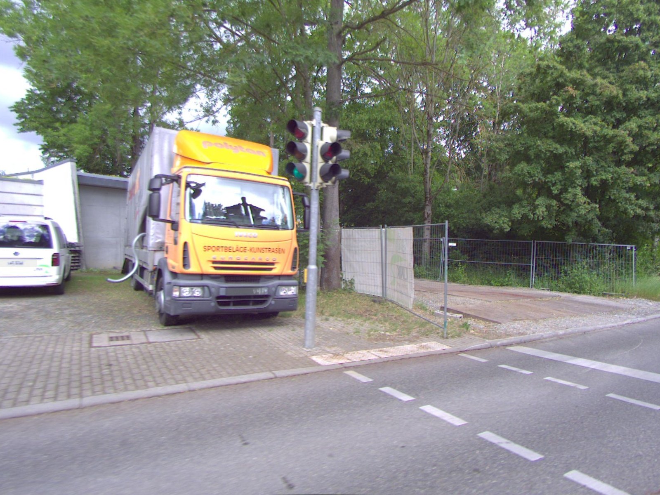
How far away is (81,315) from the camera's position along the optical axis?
7.53 metres

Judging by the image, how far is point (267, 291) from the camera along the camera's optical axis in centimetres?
682

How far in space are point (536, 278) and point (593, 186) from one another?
3.90m

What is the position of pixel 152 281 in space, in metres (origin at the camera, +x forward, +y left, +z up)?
(8.18, 3.62, -0.68)

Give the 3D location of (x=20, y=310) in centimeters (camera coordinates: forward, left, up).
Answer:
(761, 588, -116)

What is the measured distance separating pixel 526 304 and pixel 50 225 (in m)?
12.3

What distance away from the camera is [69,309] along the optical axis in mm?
8034

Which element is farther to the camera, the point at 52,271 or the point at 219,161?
the point at 52,271

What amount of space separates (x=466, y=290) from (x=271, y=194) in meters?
7.49

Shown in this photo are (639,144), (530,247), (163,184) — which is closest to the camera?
(163,184)

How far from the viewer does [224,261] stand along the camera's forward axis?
6483mm

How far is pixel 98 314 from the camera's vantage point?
761cm

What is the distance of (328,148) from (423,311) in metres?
5.49

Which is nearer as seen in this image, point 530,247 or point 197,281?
point 197,281

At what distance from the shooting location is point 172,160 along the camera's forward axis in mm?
7410

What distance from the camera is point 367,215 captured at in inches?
1083

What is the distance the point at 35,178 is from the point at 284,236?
13571 millimetres

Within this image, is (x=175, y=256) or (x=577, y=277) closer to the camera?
(x=175, y=256)

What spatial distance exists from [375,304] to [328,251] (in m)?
2.10

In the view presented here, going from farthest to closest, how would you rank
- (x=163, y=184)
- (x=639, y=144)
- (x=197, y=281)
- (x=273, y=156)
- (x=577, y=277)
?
(x=577, y=277)
(x=639, y=144)
(x=273, y=156)
(x=163, y=184)
(x=197, y=281)

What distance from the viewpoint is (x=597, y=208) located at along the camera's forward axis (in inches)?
608

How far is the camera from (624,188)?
15809 mm

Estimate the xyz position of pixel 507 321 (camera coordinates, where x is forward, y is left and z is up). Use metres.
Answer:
(8.69, -3.78, -1.51)
